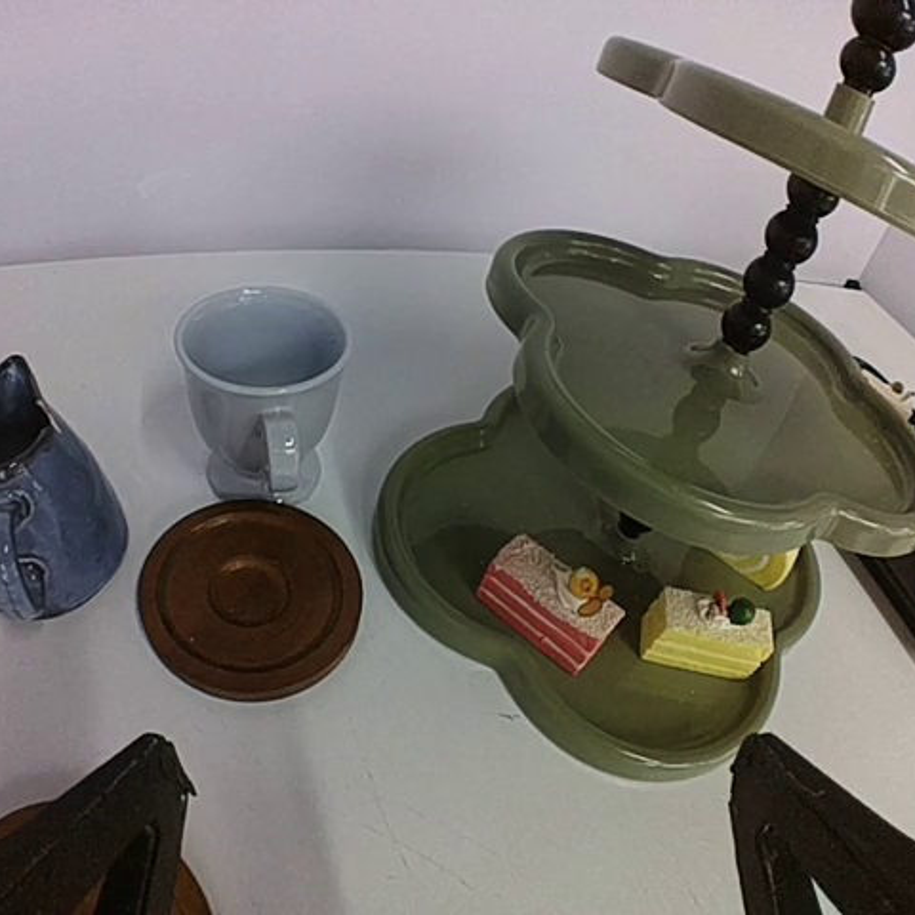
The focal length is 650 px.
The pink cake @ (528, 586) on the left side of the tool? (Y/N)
N

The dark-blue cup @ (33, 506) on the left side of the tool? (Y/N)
Y

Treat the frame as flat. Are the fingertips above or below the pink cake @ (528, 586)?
below

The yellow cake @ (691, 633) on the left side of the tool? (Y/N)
N

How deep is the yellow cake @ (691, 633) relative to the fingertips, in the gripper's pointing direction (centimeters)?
~17.0 centimeters

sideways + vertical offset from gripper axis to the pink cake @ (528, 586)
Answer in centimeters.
3.1 centimeters right, 9.9 centimeters down

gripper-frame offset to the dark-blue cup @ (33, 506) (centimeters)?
18.0 centimeters left, 3.4 centimeters down, 13.5 centimeters forward

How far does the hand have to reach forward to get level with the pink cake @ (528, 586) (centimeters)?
~18.0 centimeters

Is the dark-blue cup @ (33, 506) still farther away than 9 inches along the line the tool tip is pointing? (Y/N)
N

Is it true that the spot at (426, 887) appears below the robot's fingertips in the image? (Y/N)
Y

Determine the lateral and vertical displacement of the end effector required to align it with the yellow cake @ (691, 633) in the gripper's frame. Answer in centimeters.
11.3 centimeters right, 12.5 centimeters down

